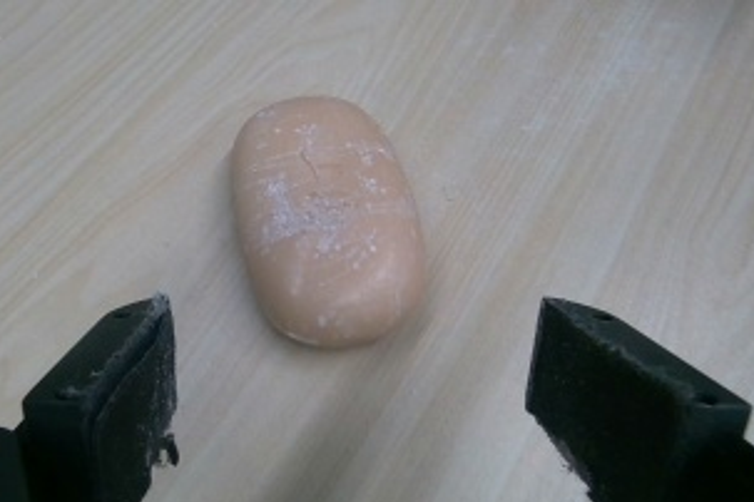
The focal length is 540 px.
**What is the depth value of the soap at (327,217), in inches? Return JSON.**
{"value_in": 6.4}

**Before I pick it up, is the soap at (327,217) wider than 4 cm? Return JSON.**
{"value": true}

